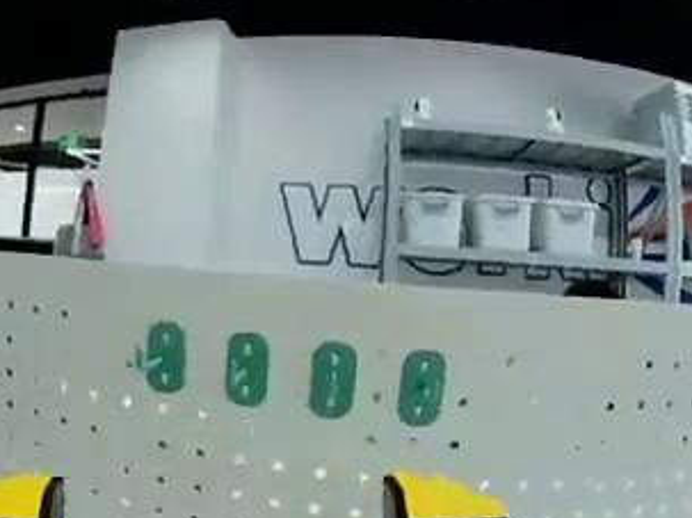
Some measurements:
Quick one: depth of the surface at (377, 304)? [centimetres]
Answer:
approx. 27.2 cm
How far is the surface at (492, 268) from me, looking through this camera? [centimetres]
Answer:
approx. 267.2 cm
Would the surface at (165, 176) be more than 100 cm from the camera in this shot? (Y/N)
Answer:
Y
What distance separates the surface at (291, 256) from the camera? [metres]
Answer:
approx. 2.720 m
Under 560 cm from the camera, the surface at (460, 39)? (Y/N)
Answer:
Y
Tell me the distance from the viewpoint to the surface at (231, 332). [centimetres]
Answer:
approx. 27.5 cm
